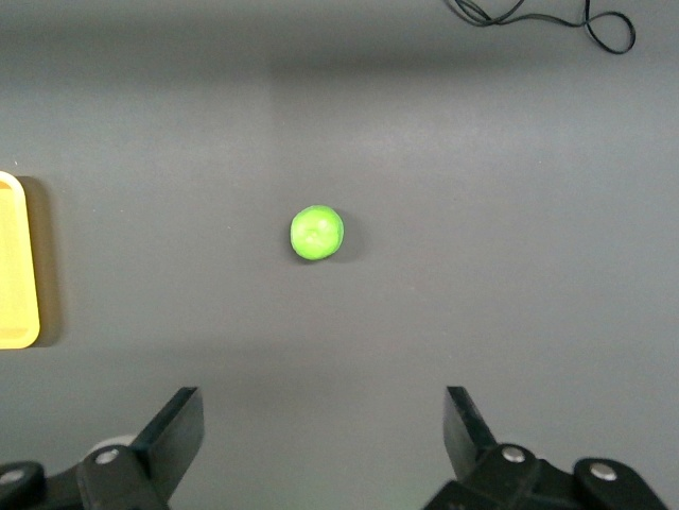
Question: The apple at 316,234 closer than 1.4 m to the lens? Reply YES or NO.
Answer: YES

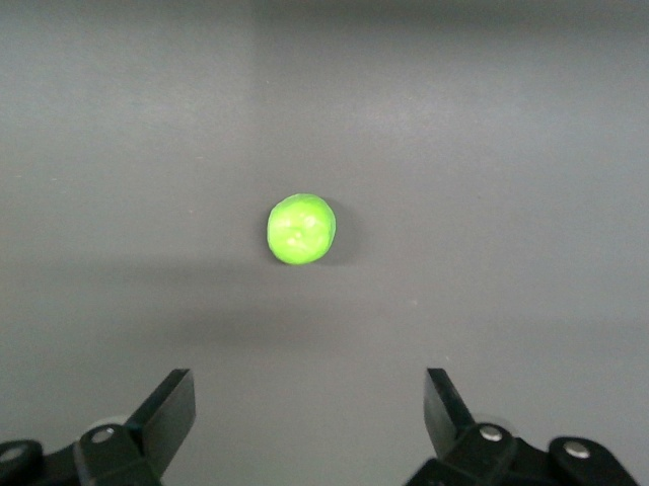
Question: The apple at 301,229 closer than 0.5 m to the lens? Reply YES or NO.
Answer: YES

